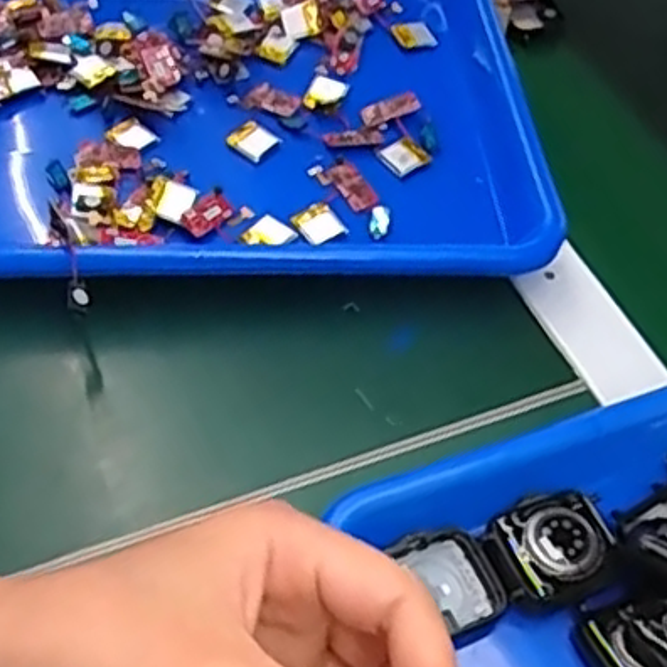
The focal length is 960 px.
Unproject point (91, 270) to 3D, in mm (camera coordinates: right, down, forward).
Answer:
(-104, -27, 402)

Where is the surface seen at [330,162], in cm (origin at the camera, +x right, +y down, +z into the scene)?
(-0.2, -8.5, 47.5)

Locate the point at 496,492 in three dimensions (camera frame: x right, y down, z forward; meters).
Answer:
(0.057, 0.056, 0.346)

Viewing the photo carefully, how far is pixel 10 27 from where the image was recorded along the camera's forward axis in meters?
0.505

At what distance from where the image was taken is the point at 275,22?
0.534 meters

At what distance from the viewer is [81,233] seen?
426 mm

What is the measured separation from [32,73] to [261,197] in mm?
146

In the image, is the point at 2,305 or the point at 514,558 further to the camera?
the point at 2,305

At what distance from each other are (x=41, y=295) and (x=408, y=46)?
251mm

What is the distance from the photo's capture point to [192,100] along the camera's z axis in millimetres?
492

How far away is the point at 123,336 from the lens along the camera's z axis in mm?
437

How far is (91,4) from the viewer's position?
0.521 meters

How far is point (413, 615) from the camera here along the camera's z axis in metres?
0.224

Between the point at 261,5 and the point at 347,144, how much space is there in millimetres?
120

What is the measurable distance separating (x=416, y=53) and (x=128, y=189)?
0.189 meters

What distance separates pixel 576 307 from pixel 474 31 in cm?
18.1

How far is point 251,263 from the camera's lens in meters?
0.401

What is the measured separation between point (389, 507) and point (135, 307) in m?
0.164

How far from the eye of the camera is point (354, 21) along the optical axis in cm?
53.5
